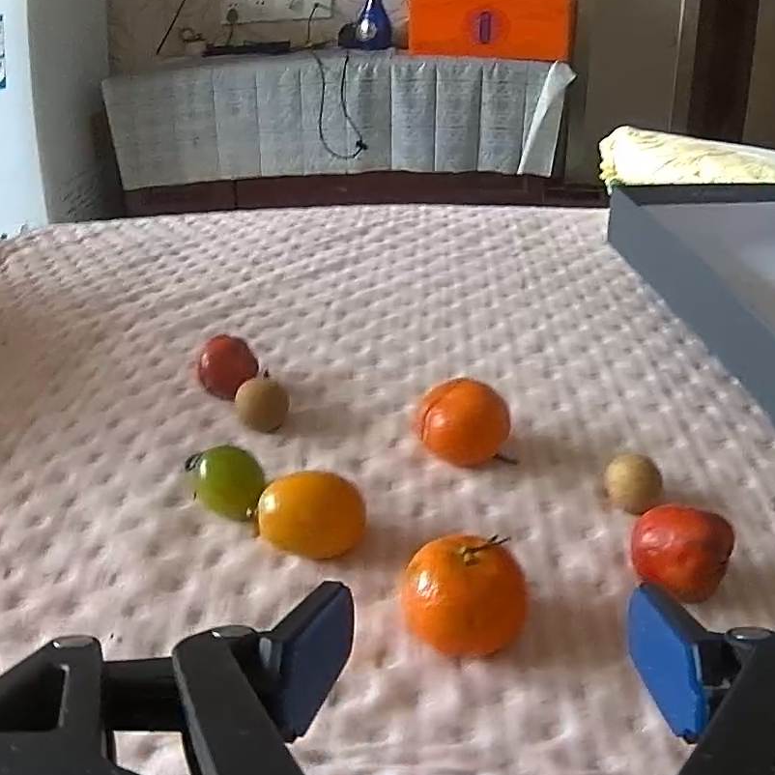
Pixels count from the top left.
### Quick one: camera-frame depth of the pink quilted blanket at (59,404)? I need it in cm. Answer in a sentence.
The camera sees the pink quilted blanket at (59,404) at a depth of 33.2 centimetres.

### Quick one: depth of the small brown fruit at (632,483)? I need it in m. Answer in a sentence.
The small brown fruit at (632,483) has a depth from the camera of 0.282 metres.

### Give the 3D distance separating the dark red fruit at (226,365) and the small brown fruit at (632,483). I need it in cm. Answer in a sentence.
The distance separating the dark red fruit at (226,365) and the small brown fruit at (632,483) is roughly 20.2 centimetres.

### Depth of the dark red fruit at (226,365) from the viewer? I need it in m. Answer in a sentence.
In camera coordinates, the dark red fruit at (226,365) has a depth of 0.338 metres.

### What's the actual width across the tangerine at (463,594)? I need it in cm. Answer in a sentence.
Width-wise, the tangerine at (463,594) comes in at 4.1 centimetres.

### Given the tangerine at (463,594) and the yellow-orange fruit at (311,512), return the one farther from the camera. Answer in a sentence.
Between the yellow-orange fruit at (311,512) and the tangerine at (463,594), the one that lies farther from the camera is the yellow-orange fruit.

